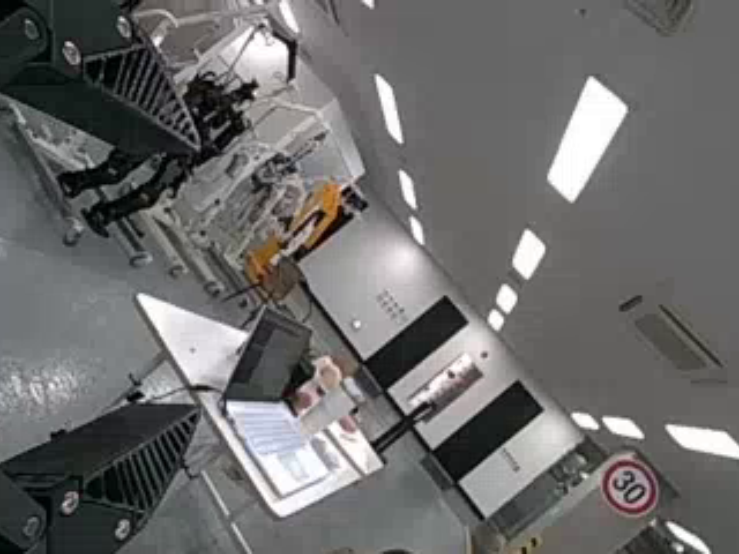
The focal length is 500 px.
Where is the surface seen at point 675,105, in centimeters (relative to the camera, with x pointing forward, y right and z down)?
(232.1, 144.3, -81.3)

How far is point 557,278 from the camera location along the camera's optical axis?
16.590 ft

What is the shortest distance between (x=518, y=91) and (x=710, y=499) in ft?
17.39

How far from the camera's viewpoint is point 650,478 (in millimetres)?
4174

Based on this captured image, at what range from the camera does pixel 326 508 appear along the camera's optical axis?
3403mm

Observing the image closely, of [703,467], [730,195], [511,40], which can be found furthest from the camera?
[703,467]

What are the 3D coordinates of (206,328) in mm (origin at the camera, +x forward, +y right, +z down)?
(1403, -453, 145)

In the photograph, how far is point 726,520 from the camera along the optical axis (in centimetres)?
566.7

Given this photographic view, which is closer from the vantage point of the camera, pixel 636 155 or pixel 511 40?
pixel 636 155

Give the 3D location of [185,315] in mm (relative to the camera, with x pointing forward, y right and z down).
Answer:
(1340, -488, 101)

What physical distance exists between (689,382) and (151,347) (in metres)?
4.04

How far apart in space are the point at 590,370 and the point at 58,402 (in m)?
5.91

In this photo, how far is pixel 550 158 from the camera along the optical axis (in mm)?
3642

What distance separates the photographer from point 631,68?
240.1 centimetres

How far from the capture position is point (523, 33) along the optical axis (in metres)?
2.94

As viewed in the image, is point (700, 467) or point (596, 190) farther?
point (700, 467)

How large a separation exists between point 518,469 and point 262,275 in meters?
5.99

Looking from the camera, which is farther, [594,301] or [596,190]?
[594,301]

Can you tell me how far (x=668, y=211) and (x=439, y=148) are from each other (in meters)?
2.92

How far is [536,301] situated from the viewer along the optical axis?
6116mm

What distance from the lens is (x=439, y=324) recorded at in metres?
9.26

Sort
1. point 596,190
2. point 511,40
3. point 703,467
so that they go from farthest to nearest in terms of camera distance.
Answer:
point 703,467 → point 596,190 → point 511,40

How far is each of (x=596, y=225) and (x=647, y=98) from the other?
1.41m
